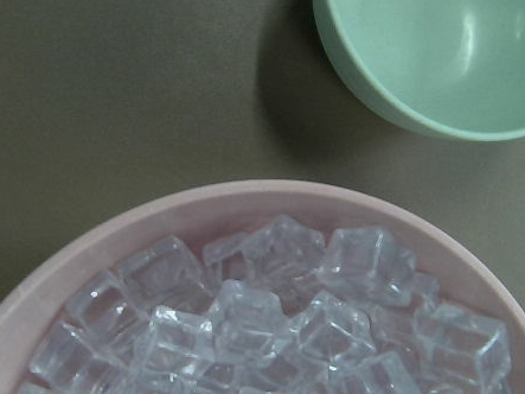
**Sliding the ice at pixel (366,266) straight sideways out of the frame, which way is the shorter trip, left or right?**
right

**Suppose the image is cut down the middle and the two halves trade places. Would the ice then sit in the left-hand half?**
yes

